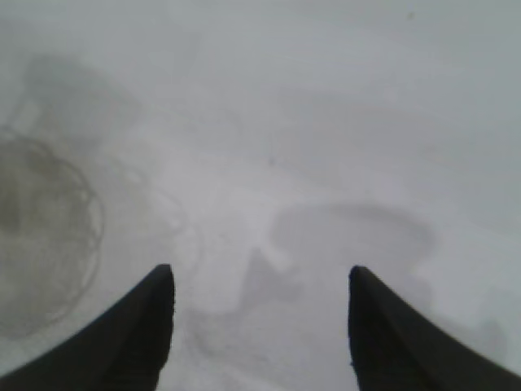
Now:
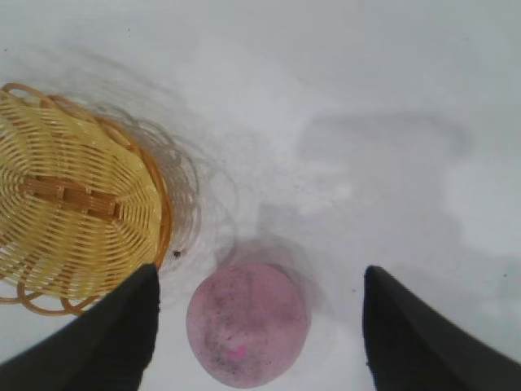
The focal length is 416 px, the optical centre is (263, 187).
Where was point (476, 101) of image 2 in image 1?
[388, 248]
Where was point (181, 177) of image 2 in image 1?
hidden
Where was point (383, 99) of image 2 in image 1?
[304, 251]
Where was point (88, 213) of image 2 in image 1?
out of view
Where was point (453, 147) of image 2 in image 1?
hidden
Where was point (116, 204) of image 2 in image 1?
out of view
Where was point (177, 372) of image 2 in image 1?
out of view
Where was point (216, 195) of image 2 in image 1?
hidden
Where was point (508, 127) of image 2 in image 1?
[421, 271]
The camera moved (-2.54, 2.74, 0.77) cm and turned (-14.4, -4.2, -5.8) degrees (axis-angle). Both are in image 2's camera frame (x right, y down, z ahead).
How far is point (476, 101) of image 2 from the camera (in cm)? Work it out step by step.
Same point in image 1: (388, 248)
Lens distortion: small
Without the rotation = (388, 248) rotated by (14.4, 4.2, 5.8) degrees = (419, 157)
Disparity in x = 419 - 476 = -57 px
Pixels from centre = 419 - 263 = 156 px
Depth = (focal length * move right - pixels from centre * move ahead) / disparity = (416 * (-2.54) - 156 * 0.77) / (-57) = (-1056.64 - 120.12) / (-57) = -1176.76 / (-57) = 20.6 cm
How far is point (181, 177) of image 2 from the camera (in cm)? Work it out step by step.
Same point in image 1: hidden, so can't triangulate
Depth by eye ~ 25.4 cm
